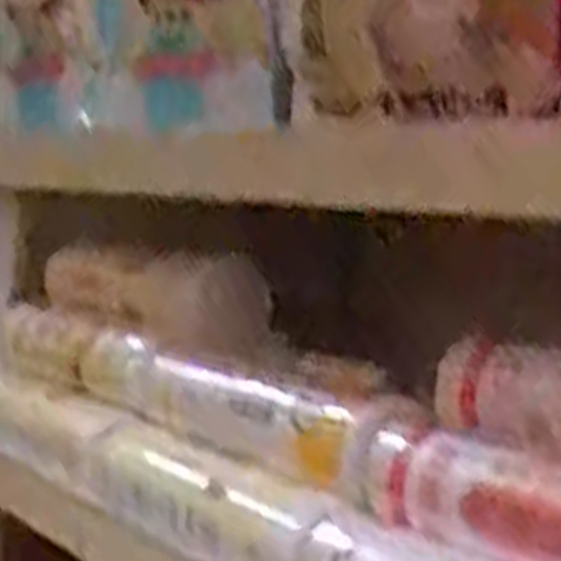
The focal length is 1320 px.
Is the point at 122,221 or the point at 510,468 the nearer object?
the point at 510,468

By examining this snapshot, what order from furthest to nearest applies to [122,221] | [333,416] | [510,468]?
[122,221] → [333,416] → [510,468]

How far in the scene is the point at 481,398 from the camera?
702 millimetres

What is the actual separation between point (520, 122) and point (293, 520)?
0.267m

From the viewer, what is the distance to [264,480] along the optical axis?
758mm

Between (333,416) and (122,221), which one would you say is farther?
(122,221)

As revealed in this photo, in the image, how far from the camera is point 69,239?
1.007 metres

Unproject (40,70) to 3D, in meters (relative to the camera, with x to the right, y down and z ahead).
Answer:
(-0.185, -0.162, 1.013)

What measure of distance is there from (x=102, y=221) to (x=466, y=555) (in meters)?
0.416

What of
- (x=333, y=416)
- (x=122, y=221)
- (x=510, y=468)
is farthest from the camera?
(x=122, y=221)

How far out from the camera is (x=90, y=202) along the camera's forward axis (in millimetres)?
938

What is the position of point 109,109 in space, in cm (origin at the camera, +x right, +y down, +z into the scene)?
(-12.5, -12.5, 96.0)

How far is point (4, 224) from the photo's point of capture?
1.432 metres

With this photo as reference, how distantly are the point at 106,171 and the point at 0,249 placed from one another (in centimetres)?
57.2

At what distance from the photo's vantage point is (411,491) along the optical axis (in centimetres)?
68.8

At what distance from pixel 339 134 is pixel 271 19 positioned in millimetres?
91

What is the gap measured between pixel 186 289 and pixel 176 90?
0.171 m

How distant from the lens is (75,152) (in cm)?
101.1

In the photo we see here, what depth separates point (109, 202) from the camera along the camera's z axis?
932mm

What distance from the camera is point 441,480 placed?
667 millimetres

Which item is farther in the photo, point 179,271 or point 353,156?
point 179,271

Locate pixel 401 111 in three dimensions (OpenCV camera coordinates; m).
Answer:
(0.059, -0.083, 0.652)

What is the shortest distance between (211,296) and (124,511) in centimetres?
19.3
